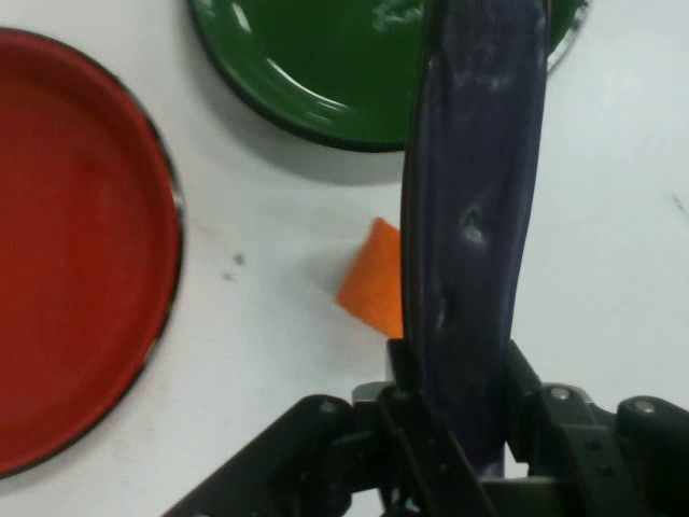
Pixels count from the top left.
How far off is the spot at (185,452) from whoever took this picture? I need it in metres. around 0.352 metres
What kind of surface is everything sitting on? A white tabletop with a few marks
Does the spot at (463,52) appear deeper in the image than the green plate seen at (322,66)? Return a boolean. false
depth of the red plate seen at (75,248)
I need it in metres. around 0.360 metres
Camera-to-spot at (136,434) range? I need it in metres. around 0.353 metres
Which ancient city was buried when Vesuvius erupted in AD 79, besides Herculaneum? Pompeii was buried in that eruption.
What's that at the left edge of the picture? A red plate or shallow dish, dark rim
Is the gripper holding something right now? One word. Yes
